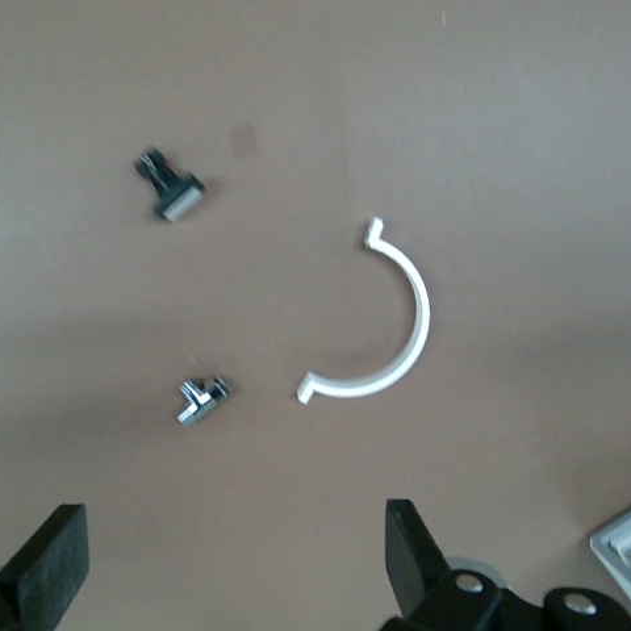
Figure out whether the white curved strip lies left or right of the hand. Looks like right.
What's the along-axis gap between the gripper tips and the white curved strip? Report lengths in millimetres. Approximately 354 mm.
